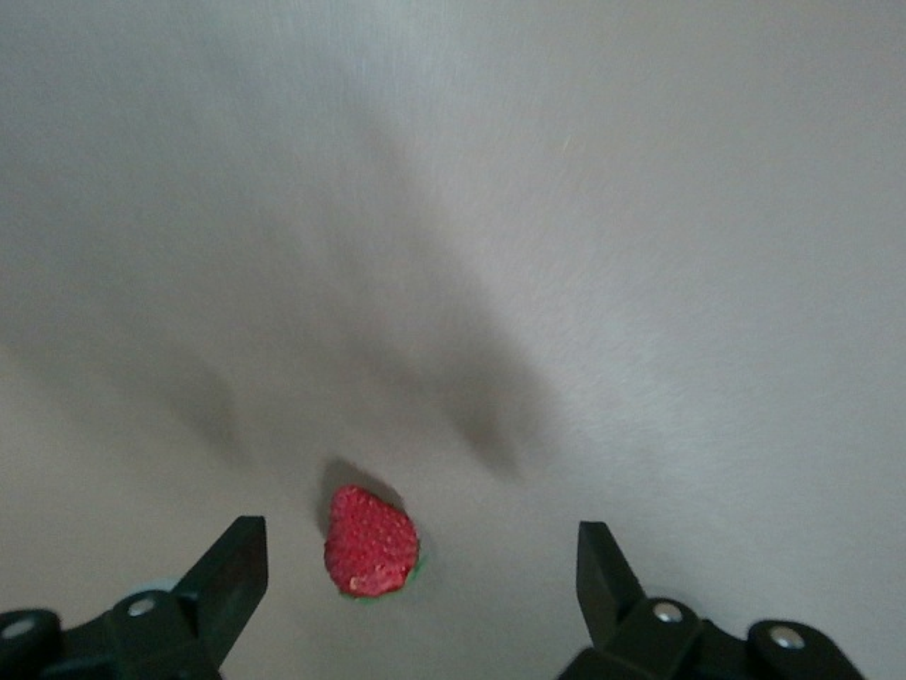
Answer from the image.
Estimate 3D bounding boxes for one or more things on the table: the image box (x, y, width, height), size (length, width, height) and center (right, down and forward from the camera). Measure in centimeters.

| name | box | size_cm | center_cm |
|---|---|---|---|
| red strawberry | [324, 484, 95, 114] | [3.0, 2.9, 1.7] | [-2.7, 6.6, 18.0] |

